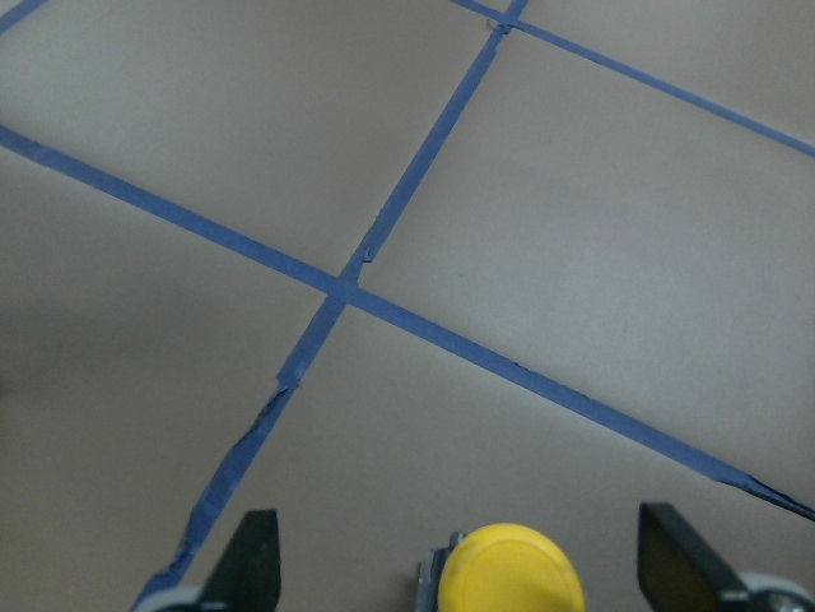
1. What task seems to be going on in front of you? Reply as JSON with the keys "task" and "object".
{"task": "positioning the gripper around an object, perhaps to grasp it", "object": "something with a round yellow top"}
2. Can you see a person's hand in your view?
No, none is visible.
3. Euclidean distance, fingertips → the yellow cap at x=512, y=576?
I estimate 2.0 centimeters.
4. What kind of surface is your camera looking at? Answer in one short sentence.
It is a plain greyish-beige flat surface marked with a grid of blue tape.
